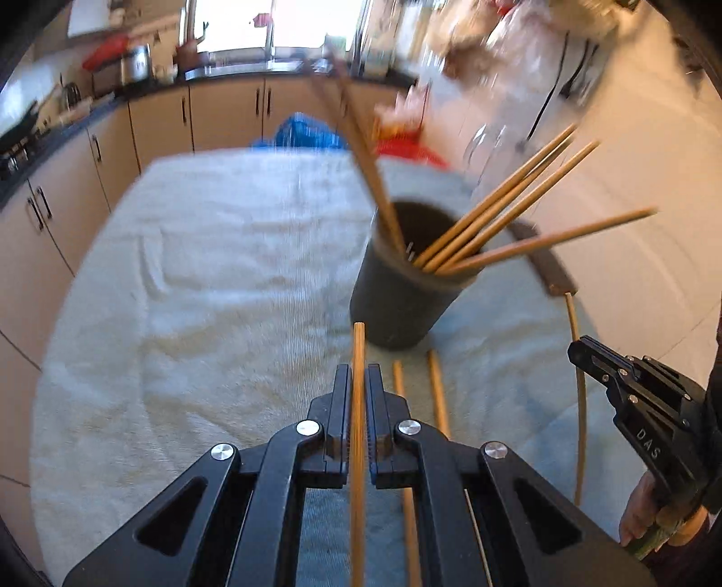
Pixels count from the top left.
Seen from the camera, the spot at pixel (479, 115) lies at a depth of 685 mm.
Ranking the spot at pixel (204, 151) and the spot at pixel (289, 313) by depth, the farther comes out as the spot at pixel (204, 151).
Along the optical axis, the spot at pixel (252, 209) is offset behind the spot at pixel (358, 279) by 101 mm.
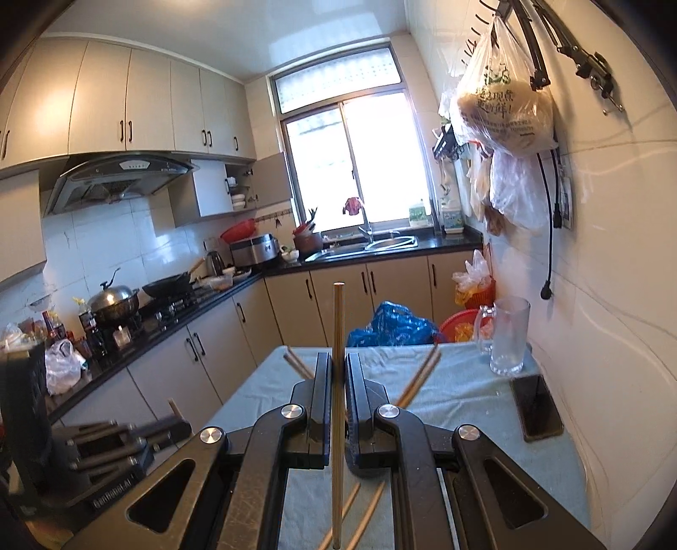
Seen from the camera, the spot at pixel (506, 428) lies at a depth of 325 mm.
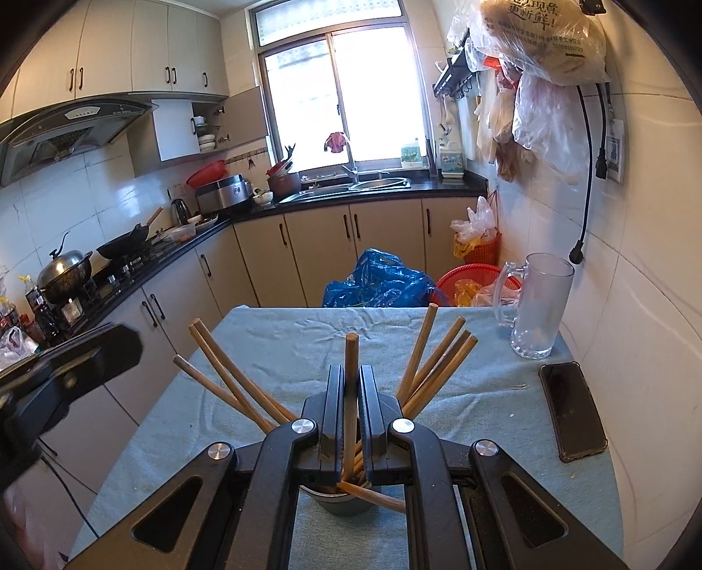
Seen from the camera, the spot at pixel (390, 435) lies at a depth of 78 mm.
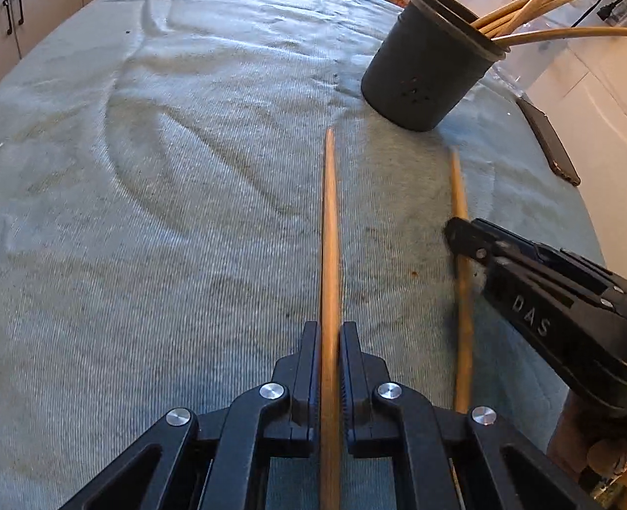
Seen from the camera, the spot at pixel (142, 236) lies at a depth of 124 mm.
